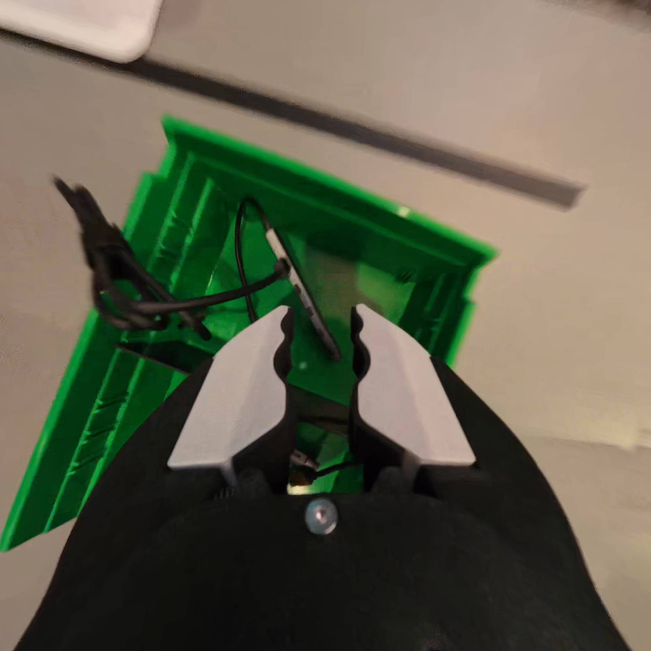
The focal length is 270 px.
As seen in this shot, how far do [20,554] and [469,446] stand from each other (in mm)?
434

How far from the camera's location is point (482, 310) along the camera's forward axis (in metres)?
0.263

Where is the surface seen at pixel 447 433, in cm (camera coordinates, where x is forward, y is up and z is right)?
(6.9, -2.7, 3.1)

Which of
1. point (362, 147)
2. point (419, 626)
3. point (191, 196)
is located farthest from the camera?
point (362, 147)

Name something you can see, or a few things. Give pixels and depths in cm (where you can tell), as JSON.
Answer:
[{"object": "hub", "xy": [303, 292], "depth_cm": 21.7}, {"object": "cable", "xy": [211, 303]}]

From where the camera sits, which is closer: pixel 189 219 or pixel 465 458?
pixel 465 458

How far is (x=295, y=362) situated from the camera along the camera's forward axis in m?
0.262

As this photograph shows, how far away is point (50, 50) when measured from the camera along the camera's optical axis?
0.261 meters

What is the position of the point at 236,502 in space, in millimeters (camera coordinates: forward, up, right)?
(52, -34, -17)

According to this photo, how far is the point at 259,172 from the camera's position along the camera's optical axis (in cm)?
17.6

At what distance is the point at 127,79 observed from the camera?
0.855 ft

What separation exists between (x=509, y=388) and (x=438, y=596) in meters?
0.276

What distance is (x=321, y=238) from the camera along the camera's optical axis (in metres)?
0.241

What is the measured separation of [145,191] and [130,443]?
156 millimetres

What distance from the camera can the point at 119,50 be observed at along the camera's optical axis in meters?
0.256

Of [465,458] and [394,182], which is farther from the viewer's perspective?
[394,182]

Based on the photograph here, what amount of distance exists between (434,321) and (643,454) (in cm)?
27.5

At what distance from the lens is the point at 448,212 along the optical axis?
261 mm
